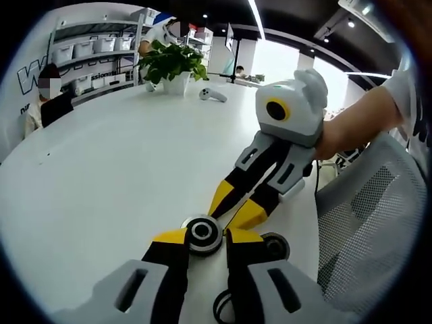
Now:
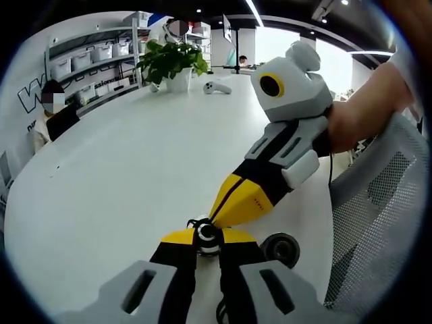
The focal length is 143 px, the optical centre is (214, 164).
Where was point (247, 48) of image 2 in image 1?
[245, 59]
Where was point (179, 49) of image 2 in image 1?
[181, 52]
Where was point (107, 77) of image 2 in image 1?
[105, 71]
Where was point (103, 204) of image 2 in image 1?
[95, 195]
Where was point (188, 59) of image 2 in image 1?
[189, 63]
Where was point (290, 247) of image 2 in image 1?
[281, 246]
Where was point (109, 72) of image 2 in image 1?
[108, 65]
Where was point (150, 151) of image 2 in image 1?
[145, 148]
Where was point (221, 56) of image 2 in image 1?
[218, 63]
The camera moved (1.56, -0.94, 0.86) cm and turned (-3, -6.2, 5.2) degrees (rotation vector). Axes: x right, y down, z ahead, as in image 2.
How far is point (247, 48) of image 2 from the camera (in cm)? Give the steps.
Match in image 1: (245, 59)
Lens distortion: too large to triangulate
Estimated depth ≈ 367.5 cm
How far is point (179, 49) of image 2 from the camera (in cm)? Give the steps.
Match in image 1: (181, 52)
Lens distortion: too large to triangulate
Estimated depth ≈ 50.9 cm
